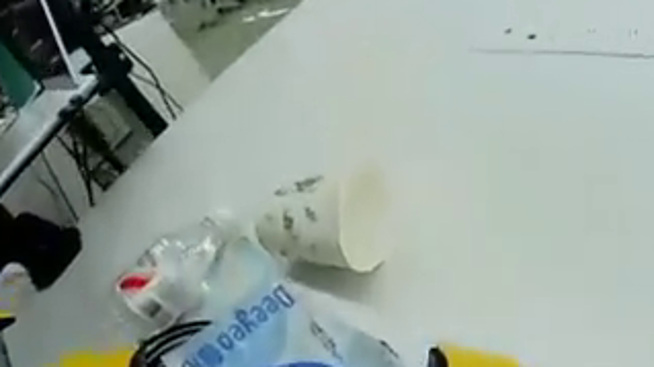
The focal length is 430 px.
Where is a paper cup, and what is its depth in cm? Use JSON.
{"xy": [322, 220], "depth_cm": 26.3}
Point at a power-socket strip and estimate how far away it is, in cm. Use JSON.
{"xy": [532, 37], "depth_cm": 37.3}
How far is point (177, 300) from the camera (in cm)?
32.2
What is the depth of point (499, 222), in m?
0.26
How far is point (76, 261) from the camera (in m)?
0.52
